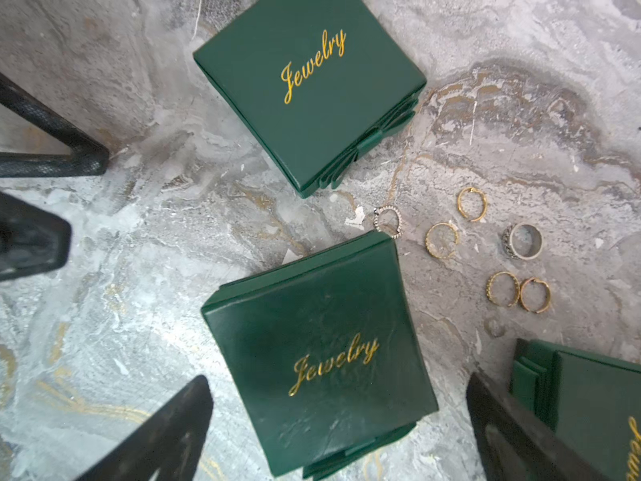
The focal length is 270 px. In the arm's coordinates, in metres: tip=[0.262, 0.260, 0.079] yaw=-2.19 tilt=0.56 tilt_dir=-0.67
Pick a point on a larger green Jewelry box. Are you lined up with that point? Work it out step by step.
Larger green Jewelry box: pixel (317, 81)
Spot straight below the gripper: (343, 371)
Error right in the picture ≈ -0.015 m
Error up in the picture ≈ 0.127 m
Picture right, in the arm's axes = (cos(yaw), sin(yaw)) = (cos(-2.19), sin(-2.19)) = (-0.580, -0.814)
Picture up, in the arm's axes = (-sin(yaw), cos(yaw)) = (0.814, -0.580)
Move = error right × picture right + error up × picture up = -0.015 × (-0.580, -0.814) + 0.127 × (0.814, -0.580) = (0.112, -0.061) m
New position = tip + move = (0.262, 0.260) + (0.112, -0.061) = (0.374, 0.199) m
Length of the move = √(0.112² + (-0.061)²) = 0.128 m
Lined up (within 0.02 m)? 0.128 ≥ 0.02, so no
